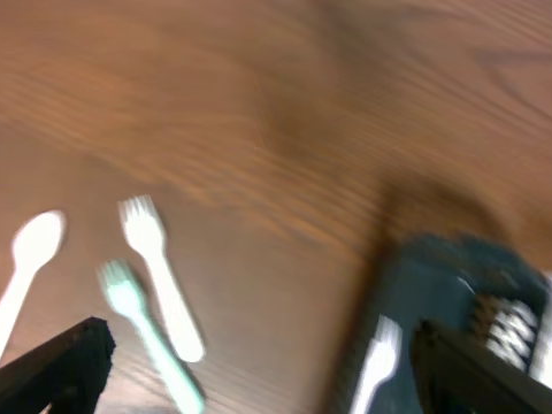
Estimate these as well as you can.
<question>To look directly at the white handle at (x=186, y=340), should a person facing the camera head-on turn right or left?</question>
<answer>right</answer>
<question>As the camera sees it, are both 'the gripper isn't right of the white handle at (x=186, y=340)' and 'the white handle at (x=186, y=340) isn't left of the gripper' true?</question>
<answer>no</answer>
